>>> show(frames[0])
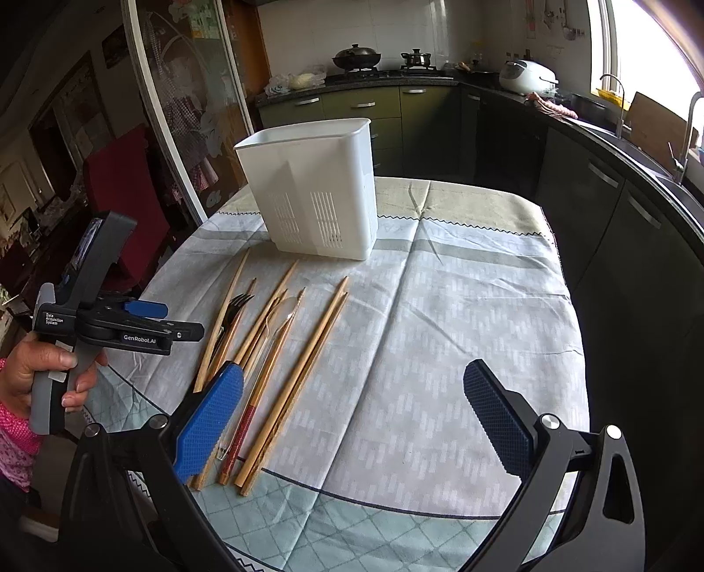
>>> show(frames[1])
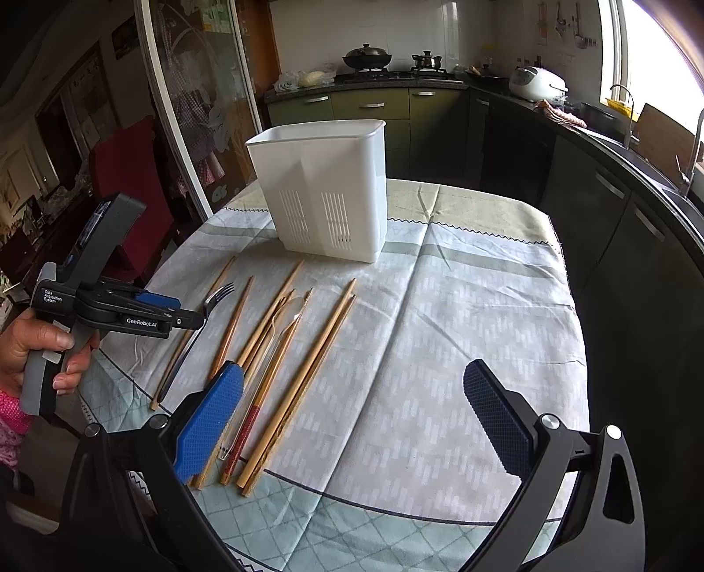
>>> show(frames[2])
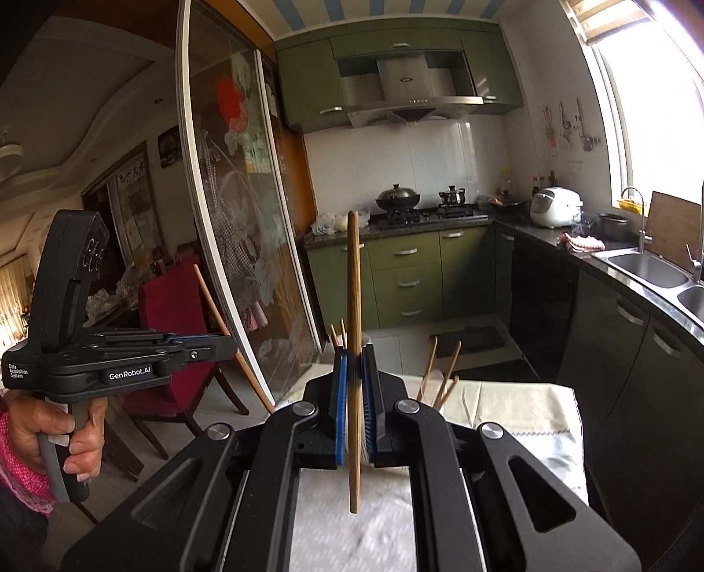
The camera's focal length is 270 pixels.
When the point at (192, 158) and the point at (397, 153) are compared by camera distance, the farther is the point at (397, 153).
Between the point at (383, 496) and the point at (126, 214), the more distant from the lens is the point at (126, 214).
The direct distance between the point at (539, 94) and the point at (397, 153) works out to 125.9 centimetres.
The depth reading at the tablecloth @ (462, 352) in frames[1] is 23.2 centimetres.
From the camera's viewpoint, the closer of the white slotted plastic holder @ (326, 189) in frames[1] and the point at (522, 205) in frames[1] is the white slotted plastic holder @ (326, 189) in frames[1].
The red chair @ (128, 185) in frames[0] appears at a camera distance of 75.5 centimetres.
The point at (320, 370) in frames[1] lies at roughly 24.0 centimetres from the camera.
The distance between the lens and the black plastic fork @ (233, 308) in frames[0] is 29.4 centimetres.
